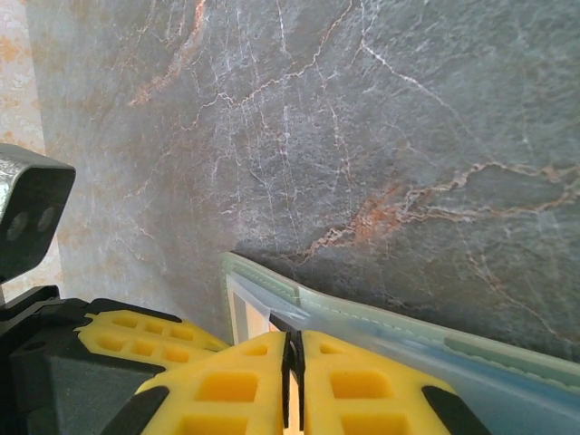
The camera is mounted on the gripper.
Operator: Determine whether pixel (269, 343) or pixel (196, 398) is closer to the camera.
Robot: pixel (196, 398)
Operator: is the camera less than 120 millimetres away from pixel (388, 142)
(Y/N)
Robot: Y
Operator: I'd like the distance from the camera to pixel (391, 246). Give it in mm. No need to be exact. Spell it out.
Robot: ninety millimetres
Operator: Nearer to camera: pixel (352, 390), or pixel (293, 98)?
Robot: pixel (352, 390)
